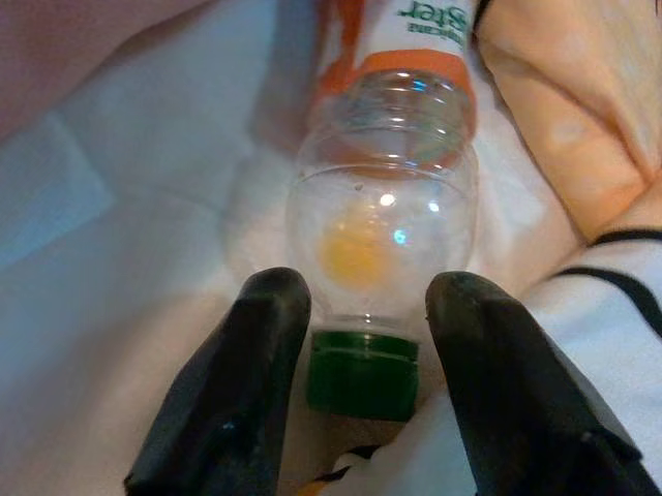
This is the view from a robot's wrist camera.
Ignore everything else; how wide is the green cap?
a) 2.9 cm
b) 5.1 cm
Answer: a
Can you tell how far the green cap is from the camera?
a) 4.5 cm
b) 10.6 cm
c) 16.3 cm
d) 6.9 cm
Answer: b
